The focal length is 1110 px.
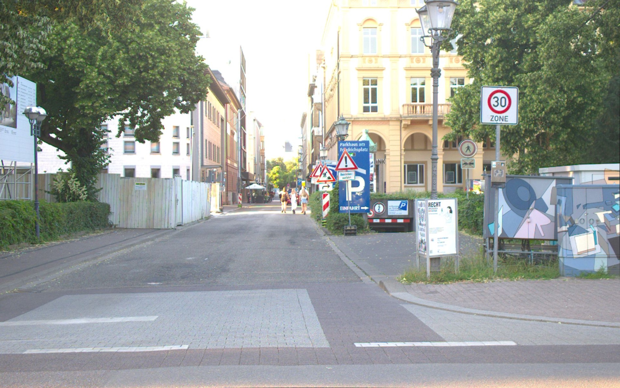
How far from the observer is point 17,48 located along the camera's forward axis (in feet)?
81.0

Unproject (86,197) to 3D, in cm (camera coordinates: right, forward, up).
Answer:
(-851, 4254, -29)

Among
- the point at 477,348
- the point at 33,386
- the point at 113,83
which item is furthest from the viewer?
the point at 113,83

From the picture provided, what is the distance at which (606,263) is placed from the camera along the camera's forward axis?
16.9 meters

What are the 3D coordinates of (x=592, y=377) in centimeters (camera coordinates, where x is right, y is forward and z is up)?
(219, 853, -143)

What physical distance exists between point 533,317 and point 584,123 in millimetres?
39005

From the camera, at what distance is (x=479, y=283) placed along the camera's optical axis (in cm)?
1662

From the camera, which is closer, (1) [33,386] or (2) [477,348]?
(1) [33,386]

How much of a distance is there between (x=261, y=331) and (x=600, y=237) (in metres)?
7.36

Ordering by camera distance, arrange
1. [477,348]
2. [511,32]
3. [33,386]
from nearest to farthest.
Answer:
[33,386]
[477,348]
[511,32]

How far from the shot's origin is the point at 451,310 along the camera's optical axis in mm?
13723

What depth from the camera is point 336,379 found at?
8.33 m

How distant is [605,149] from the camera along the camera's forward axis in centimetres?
5658

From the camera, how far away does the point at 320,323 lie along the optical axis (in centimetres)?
1226

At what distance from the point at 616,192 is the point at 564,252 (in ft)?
10.6

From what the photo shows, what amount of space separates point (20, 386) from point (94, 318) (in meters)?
5.03

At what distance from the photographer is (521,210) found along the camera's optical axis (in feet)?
58.6

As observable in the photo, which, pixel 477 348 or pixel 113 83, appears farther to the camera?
pixel 113 83

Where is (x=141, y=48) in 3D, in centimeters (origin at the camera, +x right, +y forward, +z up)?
(-587, 3908, 496)

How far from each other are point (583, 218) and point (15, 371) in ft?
33.6

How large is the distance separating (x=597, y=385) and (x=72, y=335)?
561 centimetres

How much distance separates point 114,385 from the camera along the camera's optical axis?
8.21m

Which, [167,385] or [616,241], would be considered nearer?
[167,385]
